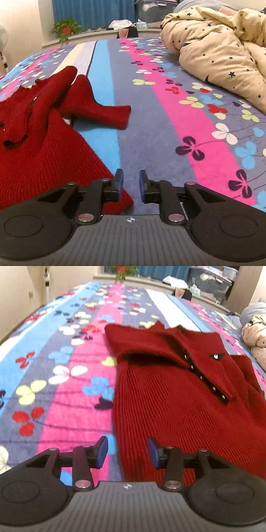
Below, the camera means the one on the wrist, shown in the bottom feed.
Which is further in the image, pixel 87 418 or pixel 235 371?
pixel 235 371

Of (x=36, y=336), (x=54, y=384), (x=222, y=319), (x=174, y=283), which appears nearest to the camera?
(x=54, y=384)

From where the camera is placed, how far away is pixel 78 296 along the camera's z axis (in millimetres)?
714

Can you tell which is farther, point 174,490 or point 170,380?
point 170,380

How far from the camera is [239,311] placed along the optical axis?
5.365ft

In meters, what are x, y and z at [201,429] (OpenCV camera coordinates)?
(0.126, 0.055, 0.257)

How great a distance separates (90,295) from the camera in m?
0.769

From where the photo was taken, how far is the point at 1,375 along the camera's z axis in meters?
0.256

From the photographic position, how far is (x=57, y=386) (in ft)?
0.902

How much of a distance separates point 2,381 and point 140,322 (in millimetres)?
531

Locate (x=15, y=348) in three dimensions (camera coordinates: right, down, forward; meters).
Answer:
(-0.337, -0.148, 0.324)

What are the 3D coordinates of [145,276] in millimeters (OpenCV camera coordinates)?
(222, -1997, 1875)

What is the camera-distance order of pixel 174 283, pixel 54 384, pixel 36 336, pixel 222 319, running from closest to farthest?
1. pixel 54 384
2. pixel 36 336
3. pixel 222 319
4. pixel 174 283

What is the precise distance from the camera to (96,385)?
297 millimetres

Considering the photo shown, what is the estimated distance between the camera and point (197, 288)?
5.246ft

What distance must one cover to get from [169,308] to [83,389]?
2.811 feet

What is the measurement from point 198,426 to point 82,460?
0.774 feet

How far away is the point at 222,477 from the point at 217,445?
0.211 meters

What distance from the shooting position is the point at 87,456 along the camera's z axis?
91 millimetres

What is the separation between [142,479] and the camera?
0.593 feet

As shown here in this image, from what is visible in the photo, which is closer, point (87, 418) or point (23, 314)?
point (87, 418)

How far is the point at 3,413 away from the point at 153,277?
2684 mm

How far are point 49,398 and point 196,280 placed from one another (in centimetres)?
246.0
